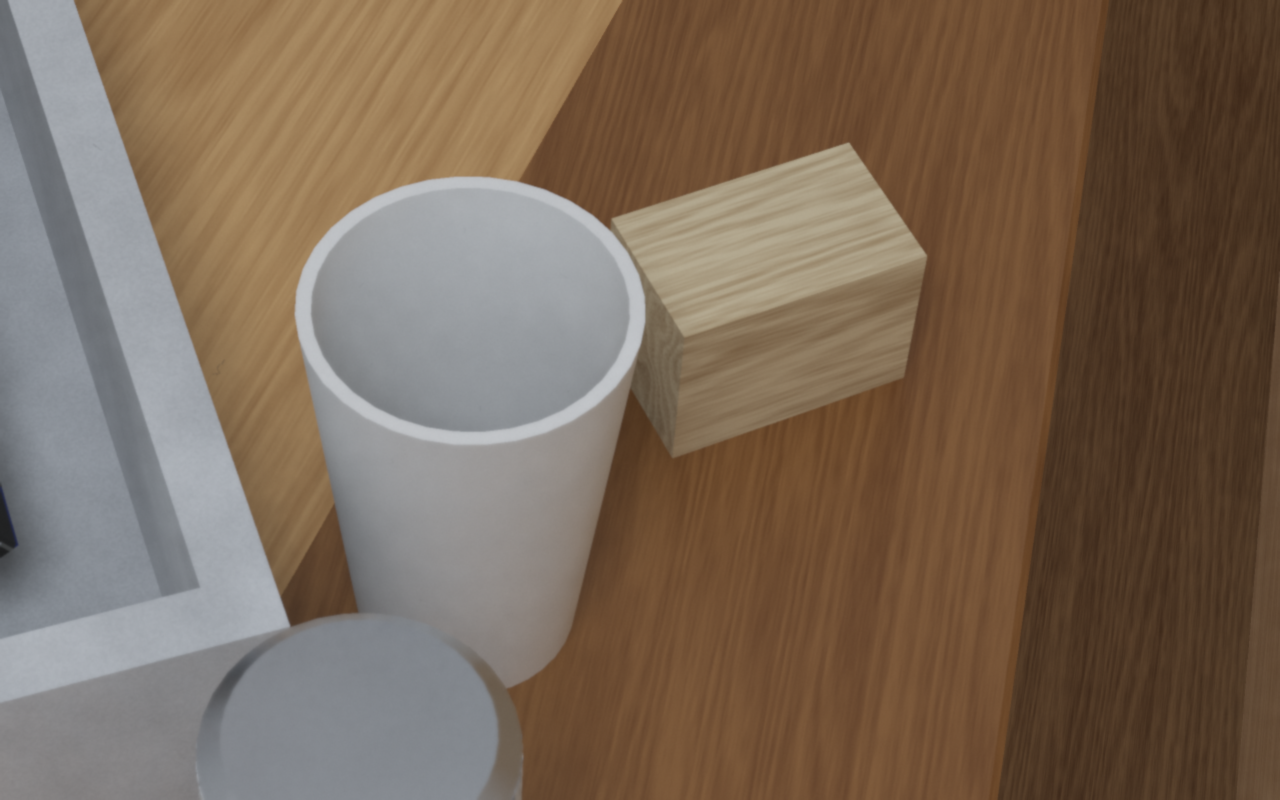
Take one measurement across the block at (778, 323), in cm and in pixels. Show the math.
True span ≈ 5.7 cm
Opposite edges: (731, 180), (808, 410)
Span in pixels = √((808 - 731)² + (410 - 180)²) = 243 px
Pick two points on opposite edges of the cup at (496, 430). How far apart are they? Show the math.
True span ≈ 6.3 cm
Opposite edges: (309, 385), (611, 459)
Span in pixels = √((611 - 309)² + (459 - 385)²) = 311 px
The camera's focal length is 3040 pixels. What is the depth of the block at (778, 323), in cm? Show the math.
Distance from the camera = focal length × true span / span in pixels = 3040 × 5.7 / 243 = 71.3 cm
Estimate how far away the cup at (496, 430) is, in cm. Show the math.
Distance from the camera = focal length × true span / span in pixels = 3040 × 6.3 / 311 = 61.6 cm
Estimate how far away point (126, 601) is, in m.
0.663
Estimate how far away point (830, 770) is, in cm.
64.9
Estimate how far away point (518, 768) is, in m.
0.494
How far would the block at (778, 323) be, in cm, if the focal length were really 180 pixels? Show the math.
Distance from the camera = focal length × true span / span in pixels = 180 × 5.7 / 243 = 4.2 cm
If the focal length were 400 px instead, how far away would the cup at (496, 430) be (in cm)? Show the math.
Distance from the camera = focal length × true span / span in pixels = 400 × 6.3 / 311 = 8.1 cm
